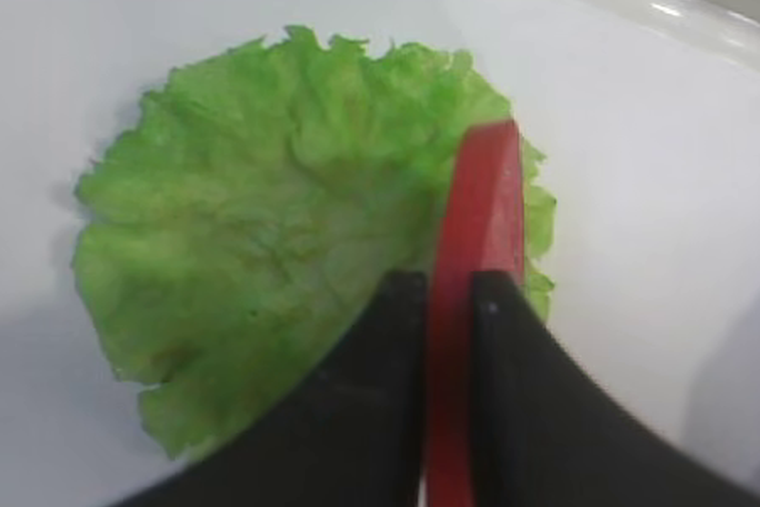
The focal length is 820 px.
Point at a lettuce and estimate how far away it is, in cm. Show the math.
Location: (287, 224)
Opposite edges: (101, 343), (435, 52)
Apparent size = √((435 - 101)² + (343 - 52)²) = 443 px
Real size ≈ 10.8 cm
Depth = focal length × real size / apparent size = 820 × 10.8 / 443 = 20.0 cm
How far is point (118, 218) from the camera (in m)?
0.200
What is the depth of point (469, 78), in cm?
21.2
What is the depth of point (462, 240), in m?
0.124
